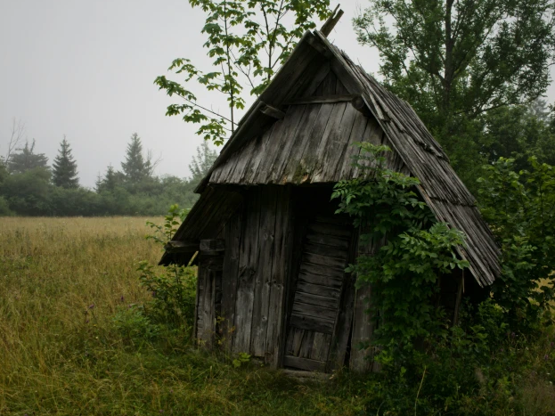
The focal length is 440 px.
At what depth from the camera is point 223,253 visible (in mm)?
6118

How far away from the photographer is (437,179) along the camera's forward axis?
5.83 m

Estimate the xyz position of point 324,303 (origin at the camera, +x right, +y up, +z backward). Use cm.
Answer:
(62, -124, -569)

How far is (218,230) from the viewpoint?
618 cm

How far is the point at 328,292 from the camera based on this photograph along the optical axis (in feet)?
18.7

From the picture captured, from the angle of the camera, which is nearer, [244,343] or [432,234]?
[432,234]

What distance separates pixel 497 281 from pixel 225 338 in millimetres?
3920

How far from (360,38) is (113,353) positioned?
15.7 m

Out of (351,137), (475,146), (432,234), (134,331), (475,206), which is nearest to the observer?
(432,234)

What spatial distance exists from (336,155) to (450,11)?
574 inches

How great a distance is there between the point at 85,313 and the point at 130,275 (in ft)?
8.21

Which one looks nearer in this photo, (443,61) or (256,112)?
(256,112)

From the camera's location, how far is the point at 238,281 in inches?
235

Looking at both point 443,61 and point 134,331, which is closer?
point 134,331

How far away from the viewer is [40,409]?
4.42m

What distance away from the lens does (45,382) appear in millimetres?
4848

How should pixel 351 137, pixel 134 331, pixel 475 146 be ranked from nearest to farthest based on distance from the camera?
pixel 351 137 → pixel 134 331 → pixel 475 146

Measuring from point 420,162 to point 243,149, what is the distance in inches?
90.7

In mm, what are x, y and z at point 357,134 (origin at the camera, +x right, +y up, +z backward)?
(950, 874, -5134)

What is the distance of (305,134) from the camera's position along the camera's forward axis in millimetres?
5449

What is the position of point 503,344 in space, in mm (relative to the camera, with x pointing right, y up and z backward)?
(3191, -1921, -6085)

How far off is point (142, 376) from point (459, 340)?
356 centimetres

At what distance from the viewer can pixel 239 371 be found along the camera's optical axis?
5505 millimetres
